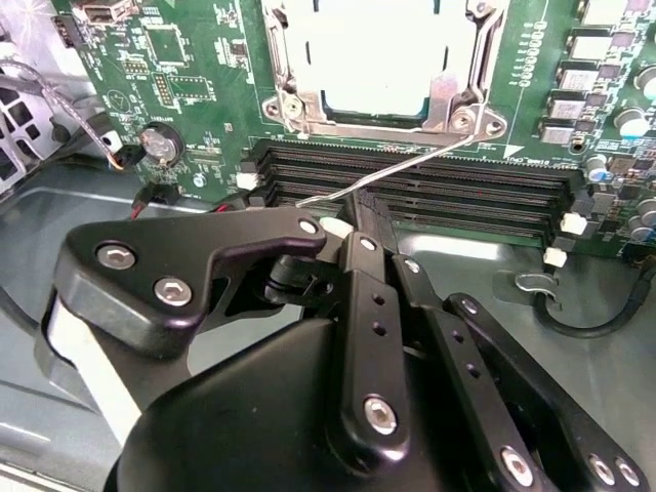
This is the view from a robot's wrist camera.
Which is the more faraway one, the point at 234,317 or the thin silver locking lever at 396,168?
thin silver locking lever at 396,168
